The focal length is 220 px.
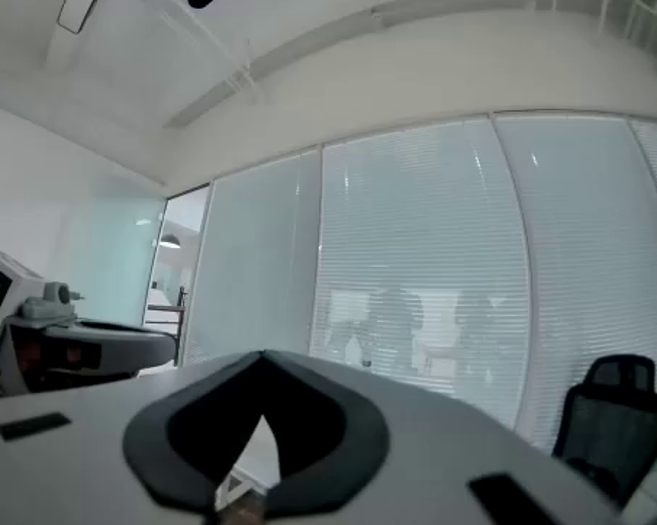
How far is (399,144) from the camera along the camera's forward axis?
4.165 feet

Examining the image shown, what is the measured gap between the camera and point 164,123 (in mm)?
1973

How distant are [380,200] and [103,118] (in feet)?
9.93

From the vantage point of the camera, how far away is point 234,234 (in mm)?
1574

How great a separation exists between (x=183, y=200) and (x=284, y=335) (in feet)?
6.31

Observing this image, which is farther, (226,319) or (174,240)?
(174,240)

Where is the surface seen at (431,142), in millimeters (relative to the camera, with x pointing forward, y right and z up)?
(1200, 648, 698)

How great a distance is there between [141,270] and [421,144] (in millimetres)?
2778

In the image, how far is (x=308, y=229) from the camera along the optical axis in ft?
4.50

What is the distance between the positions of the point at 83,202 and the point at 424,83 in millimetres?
3160

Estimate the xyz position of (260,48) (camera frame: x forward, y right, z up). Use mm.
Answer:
(1449, -532, 2016)

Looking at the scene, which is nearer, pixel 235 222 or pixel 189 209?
pixel 235 222

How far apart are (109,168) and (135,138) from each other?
1.821ft

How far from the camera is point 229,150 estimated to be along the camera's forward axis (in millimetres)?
1765

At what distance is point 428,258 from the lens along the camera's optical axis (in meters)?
1.12

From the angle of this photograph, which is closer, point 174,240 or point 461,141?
point 461,141

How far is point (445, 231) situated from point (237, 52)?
2212 mm

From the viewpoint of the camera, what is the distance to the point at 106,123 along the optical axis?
1.37 meters

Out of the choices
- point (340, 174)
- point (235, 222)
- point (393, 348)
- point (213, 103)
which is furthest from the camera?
point (213, 103)

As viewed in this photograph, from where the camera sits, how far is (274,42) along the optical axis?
1.43 m

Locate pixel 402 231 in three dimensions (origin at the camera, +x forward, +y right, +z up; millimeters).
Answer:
(1185, 402, 163)

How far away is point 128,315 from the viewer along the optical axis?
5.532ft

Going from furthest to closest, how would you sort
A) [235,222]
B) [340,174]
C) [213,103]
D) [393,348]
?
[213,103] → [235,222] → [340,174] → [393,348]
